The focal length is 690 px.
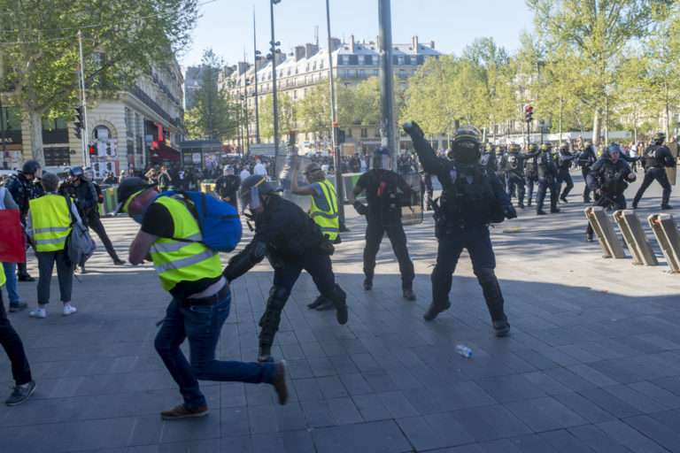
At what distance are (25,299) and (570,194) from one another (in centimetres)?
1779

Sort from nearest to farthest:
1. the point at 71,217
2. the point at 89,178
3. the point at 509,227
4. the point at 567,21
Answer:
the point at 71,217 → the point at 89,178 → the point at 509,227 → the point at 567,21

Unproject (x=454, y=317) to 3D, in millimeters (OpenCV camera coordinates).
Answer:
(1123, 889, 6746)

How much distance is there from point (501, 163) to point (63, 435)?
18869 millimetres

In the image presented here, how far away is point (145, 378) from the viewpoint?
5.19 m

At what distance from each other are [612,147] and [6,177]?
31.6ft

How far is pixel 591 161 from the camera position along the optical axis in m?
16.6

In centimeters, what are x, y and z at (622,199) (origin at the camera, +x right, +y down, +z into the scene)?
(461, -44, 1123)

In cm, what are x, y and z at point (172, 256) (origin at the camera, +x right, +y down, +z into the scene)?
(-95, 17, 392)

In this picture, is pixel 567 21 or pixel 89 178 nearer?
pixel 89 178

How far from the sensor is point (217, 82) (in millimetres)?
63344

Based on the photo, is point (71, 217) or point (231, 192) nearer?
point (71, 217)

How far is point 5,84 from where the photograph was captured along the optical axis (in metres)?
30.6

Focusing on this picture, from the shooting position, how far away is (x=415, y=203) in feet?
29.0

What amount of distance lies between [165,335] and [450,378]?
2.04m

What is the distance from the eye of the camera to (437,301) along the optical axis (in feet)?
21.1

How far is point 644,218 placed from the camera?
14.2 m

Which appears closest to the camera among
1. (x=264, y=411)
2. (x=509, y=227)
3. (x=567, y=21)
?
(x=264, y=411)

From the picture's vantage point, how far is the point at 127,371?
5383 mm

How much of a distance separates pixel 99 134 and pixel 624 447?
2933 centimetres

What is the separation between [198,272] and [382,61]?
929 centimetres

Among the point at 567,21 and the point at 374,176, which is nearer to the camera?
the point at 374,176

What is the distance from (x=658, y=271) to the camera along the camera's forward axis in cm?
856
